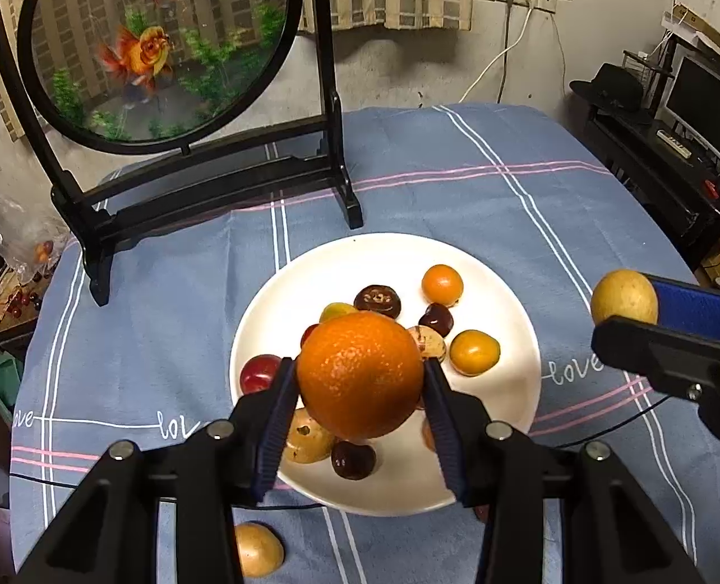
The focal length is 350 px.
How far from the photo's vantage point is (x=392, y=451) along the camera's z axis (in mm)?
246

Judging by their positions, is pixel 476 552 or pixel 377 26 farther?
pixel 377 26

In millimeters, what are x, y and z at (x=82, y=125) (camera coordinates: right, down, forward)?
(-295, -172, 243)

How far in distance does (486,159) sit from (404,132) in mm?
135

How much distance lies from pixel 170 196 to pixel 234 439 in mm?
382

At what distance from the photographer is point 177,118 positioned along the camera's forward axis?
0.959ft

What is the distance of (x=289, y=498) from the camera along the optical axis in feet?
0.753

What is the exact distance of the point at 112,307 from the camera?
0.339m

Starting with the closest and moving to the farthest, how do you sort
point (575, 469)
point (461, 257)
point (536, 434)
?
point (575, 469) < point (536, 434) < point (461, 257)

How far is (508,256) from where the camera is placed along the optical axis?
352 mm

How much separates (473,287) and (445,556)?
0.240 metres

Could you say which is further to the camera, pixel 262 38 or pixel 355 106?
pixel 355 106

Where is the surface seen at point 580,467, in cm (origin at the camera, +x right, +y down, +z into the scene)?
(5.2, 4.2, 6.1)

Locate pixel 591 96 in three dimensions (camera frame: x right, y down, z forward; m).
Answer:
(0.792, -0.653, 0.828)

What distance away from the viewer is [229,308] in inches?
12.81

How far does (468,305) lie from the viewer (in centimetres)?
31.3

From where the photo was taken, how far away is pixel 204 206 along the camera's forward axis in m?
0.388

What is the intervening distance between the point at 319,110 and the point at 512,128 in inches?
26.57

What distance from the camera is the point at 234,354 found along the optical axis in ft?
0.885

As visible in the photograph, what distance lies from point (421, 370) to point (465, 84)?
3.768 feet

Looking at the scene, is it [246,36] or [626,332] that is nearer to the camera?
[626,332]

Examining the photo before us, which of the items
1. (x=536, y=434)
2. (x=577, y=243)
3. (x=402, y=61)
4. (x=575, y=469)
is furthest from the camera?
(x=402, y=61)

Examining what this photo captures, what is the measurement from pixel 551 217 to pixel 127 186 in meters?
0.516
